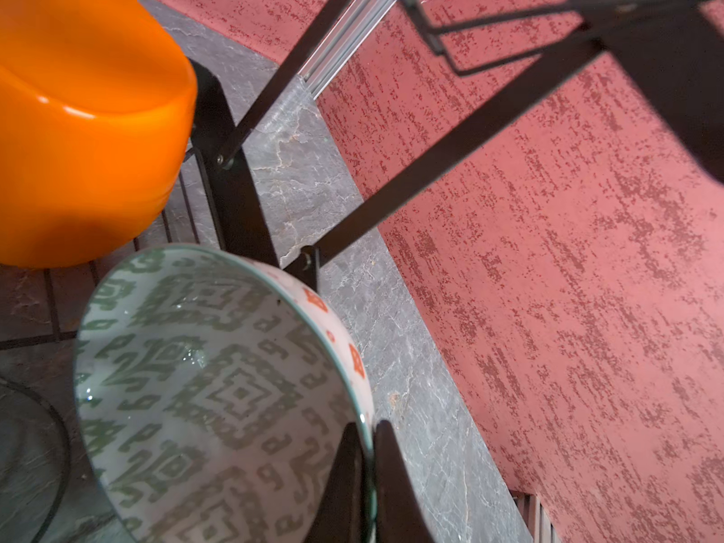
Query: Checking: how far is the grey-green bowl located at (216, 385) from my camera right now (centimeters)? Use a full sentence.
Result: In this image, the depth of the grey-green bowl located at (216, 385) is roughly 14.6 cm.
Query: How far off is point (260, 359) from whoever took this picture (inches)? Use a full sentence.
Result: Seen from the camera, point (260, 359) lies at a depth of 5.7 in.
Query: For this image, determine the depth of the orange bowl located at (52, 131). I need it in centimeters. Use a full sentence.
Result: The orange bowl located at (52, 131) sits 9.9 cm from the camera.
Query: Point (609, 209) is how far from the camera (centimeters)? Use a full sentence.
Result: Point (609, 209) has a depth from the camera of 36.7 cm.
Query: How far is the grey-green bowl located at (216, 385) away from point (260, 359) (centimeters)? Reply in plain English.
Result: Straight-line distance, the grey-green bowl located at (216, 385) to point (260, 359): 2.5 cm.
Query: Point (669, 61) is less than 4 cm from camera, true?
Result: No
